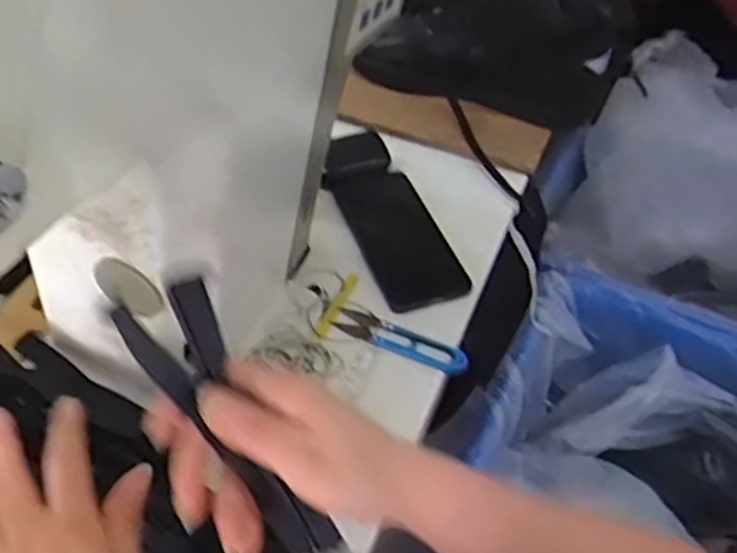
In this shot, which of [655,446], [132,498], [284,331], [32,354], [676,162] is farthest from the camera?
[676,162]

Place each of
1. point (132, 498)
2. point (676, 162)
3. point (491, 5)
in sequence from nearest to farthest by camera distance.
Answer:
point (132, 498), point (491, 5), point (676, 162)

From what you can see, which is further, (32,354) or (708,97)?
(708,97)

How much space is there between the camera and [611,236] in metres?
1.026

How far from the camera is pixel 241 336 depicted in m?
0.556

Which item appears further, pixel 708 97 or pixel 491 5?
pixel 708 97

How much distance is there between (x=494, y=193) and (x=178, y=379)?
458 millimetres

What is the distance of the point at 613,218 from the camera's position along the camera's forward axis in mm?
1020

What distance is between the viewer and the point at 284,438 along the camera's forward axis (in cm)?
32.4

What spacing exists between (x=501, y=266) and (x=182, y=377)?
0.410 m

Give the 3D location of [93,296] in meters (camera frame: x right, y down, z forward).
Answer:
(-0.173, 0.013, 0.438)

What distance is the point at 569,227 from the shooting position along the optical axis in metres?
1.044

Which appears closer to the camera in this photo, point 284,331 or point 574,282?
point 284,331

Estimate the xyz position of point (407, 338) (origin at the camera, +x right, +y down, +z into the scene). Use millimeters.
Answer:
(31, 51, 588)

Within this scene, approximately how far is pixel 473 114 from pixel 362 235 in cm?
21.5

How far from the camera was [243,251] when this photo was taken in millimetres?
572

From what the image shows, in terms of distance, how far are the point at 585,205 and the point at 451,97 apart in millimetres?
334

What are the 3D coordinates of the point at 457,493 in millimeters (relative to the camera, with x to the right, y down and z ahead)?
(45, 109, 362)

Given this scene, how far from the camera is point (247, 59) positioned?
44.9cm

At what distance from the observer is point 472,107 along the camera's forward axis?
0.788 m

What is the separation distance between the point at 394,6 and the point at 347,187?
0.819 ft

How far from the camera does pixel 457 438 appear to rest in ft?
2.400

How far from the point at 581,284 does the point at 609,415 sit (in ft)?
0.553
